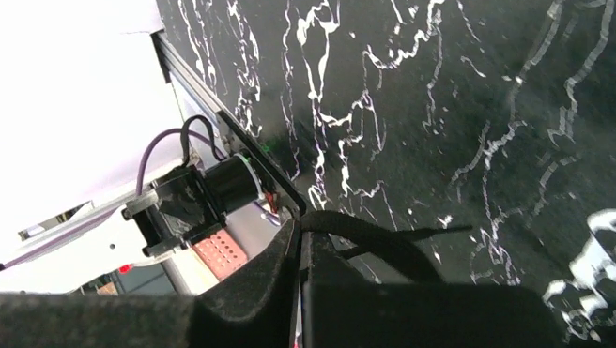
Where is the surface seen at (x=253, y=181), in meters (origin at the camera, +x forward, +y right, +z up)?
(0.489, -0.065, -0.009)

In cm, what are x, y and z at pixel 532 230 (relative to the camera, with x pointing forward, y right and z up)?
(18.9, 10.7, -2.7)

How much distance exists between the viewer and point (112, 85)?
0.655 meters

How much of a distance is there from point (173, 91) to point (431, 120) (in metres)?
0.607

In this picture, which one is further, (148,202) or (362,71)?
(148,202)

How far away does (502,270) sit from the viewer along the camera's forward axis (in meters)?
0.219

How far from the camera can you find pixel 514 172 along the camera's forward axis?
183mm

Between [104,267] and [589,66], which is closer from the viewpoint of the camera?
[589,66]

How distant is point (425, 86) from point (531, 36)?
0.063 m

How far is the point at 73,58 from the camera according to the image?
1.954 feet

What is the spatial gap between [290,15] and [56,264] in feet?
1.212

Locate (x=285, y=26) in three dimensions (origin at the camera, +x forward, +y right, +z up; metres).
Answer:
(0.299, -0.016, 0.108)

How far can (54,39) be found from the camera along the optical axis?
0.564m

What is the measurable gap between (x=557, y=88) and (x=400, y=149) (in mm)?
108

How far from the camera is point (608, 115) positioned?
13.7 cm

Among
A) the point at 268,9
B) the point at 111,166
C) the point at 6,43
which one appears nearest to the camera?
the point at 268,9

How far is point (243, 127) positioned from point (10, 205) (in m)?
0.467

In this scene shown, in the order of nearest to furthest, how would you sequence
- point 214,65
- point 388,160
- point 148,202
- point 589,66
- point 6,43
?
1. point 589,66
2. point 388,160
3. point 148,202
4. point 214,65
5. point 6,43

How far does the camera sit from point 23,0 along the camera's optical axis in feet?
1.697

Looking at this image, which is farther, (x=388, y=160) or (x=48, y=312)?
(x=388, y=160)

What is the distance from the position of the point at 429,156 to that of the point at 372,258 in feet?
0.478

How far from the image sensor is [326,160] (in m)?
0.343

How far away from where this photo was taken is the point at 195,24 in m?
0.470
